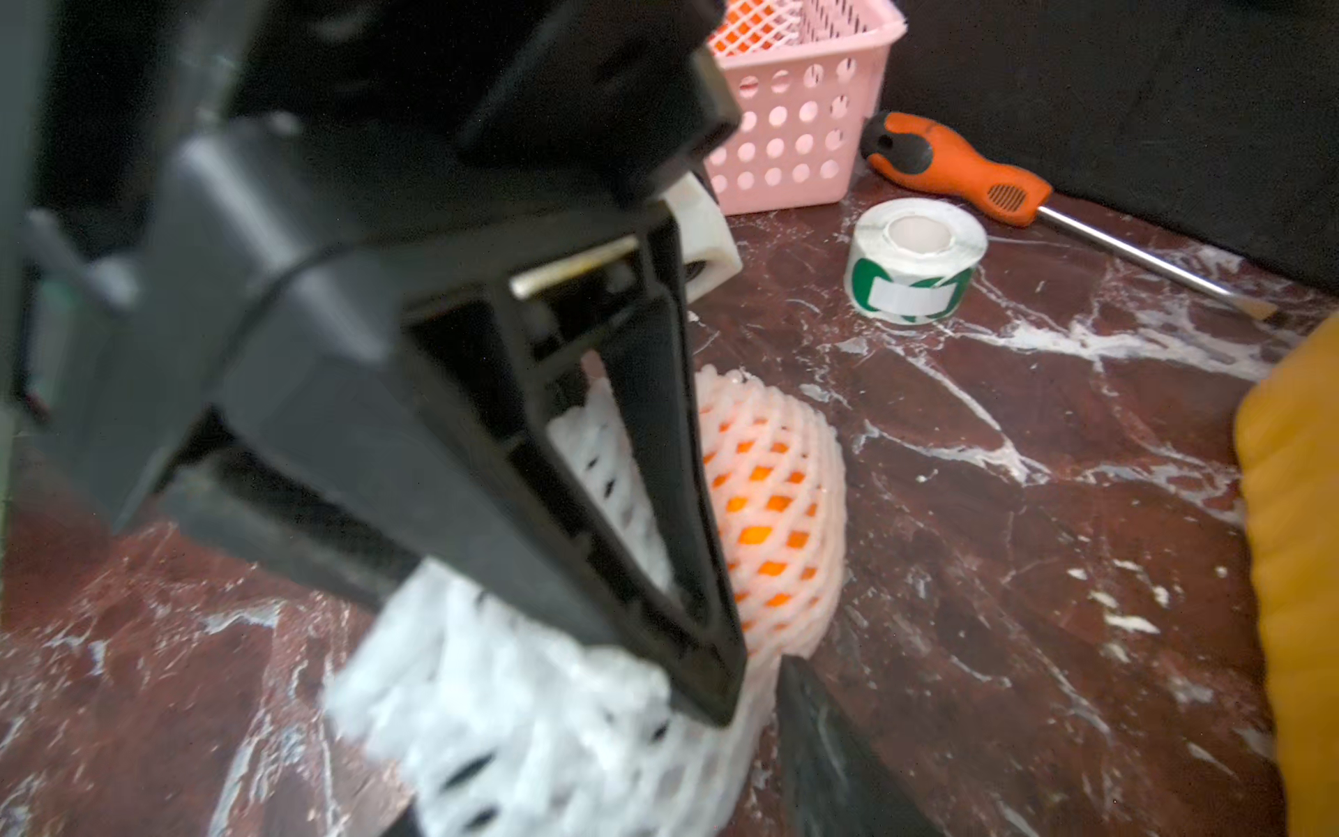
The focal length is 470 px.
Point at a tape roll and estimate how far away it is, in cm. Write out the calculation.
Location: (918, 242)
Opposite edges: (903, 324), (927, 198)
Apparent span = √((927 − 903)² + (324 − 198)²) = 128 px
Actual span ≈ 5.8 cm
Distance from the camera = focal length × actual span ÷ apparent span = 470 × 5.8 ÷ 128 = 21.3 cm
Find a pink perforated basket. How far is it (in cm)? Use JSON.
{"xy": [802, 54], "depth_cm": 20.1}
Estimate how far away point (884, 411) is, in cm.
19.4
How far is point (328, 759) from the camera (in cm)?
14.8
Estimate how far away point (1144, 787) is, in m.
0.12
